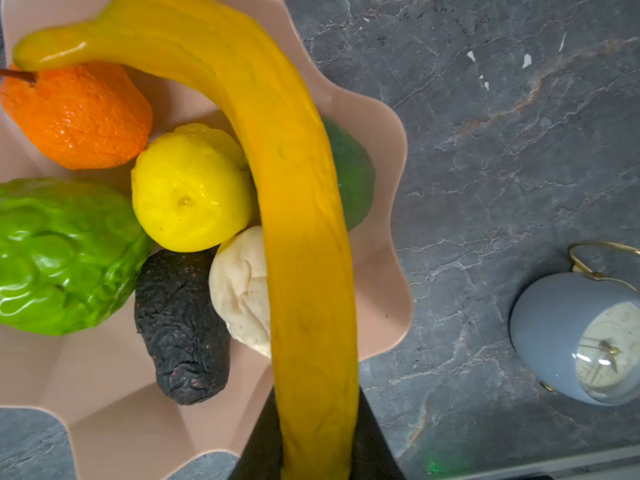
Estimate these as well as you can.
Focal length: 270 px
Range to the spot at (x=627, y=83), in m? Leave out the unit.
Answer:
0.226
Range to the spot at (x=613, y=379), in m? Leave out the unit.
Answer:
0.191
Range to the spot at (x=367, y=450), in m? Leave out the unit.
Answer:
0.063
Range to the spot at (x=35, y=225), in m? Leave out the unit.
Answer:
0.110
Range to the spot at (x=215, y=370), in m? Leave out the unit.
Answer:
0.150
